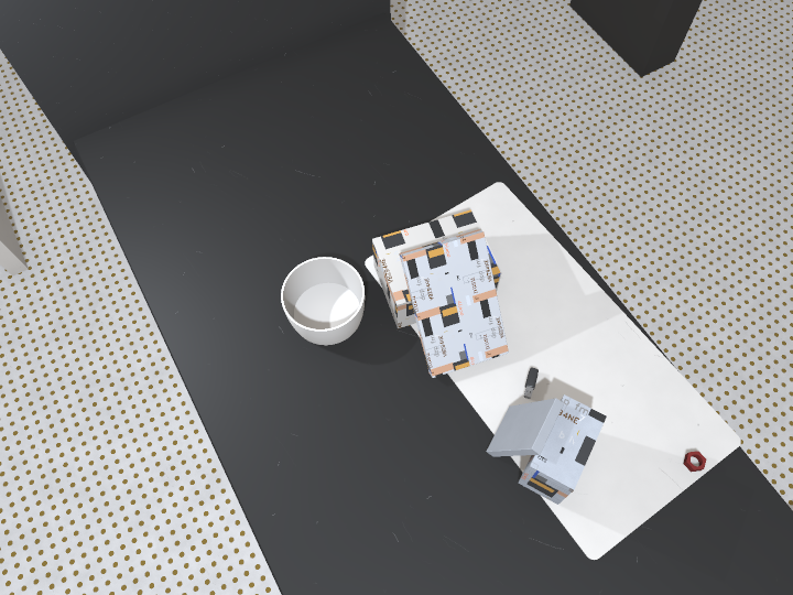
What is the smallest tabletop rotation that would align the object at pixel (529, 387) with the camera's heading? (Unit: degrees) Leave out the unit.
19

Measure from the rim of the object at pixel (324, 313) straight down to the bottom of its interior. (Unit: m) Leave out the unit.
0.05

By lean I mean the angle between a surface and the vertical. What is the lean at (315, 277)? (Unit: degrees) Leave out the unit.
8

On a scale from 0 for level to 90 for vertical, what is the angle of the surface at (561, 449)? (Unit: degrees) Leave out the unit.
0

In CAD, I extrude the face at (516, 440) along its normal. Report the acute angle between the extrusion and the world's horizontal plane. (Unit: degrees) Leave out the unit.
24

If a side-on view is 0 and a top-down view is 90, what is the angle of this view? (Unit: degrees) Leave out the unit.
63

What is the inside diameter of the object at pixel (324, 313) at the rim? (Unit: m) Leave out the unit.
0.09

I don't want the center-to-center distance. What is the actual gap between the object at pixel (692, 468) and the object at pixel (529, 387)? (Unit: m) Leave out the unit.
0.18

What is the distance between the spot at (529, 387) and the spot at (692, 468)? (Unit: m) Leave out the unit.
0.19

